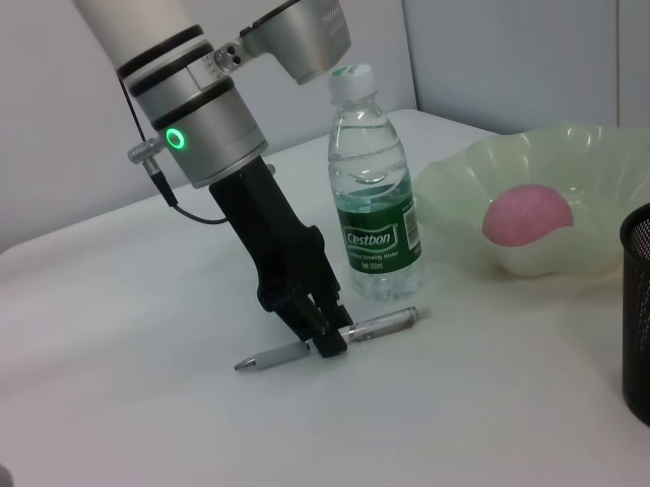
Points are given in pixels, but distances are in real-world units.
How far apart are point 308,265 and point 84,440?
0.643ft

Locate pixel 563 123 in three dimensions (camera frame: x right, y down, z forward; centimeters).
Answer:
(21.4, -11.3, 57.5)

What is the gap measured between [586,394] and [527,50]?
0.439m

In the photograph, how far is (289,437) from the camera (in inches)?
15.10

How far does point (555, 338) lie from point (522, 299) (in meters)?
0.051

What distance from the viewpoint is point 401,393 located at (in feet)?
1.302

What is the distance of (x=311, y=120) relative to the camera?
0.911m

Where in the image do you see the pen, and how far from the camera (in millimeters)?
(381, 325), 459 millimeters

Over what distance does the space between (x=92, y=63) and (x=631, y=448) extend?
28.05 inches

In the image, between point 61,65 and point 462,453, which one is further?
point 61,65

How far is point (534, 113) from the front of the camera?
0.708 m

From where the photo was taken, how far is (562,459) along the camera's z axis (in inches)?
12.88

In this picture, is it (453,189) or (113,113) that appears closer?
(453,189)

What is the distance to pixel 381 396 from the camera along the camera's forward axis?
0.398 m

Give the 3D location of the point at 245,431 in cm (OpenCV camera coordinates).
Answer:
(-5.6, 12.0, 39.8)

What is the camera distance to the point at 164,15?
0.341 m

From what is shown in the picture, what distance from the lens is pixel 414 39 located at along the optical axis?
900mm

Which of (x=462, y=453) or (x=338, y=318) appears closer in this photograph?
(x=462, y=453)
